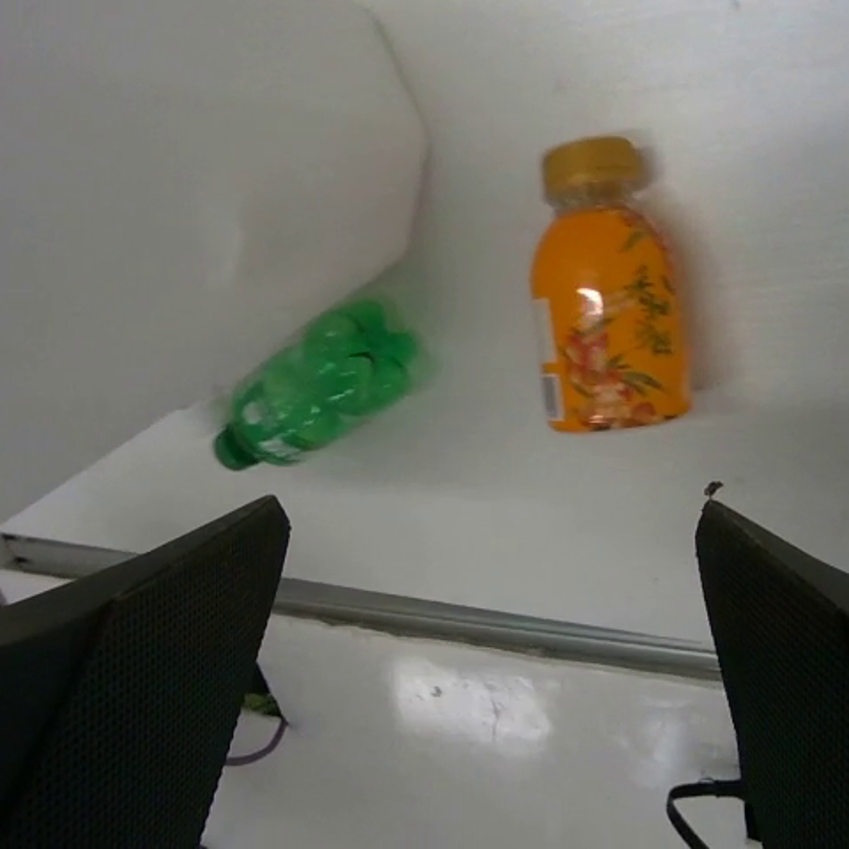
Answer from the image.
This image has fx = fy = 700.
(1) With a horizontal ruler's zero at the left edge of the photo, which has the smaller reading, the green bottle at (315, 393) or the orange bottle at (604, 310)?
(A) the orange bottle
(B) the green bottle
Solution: (B) the green bottle
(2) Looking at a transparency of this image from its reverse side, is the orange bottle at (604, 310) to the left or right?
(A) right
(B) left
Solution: (B) left
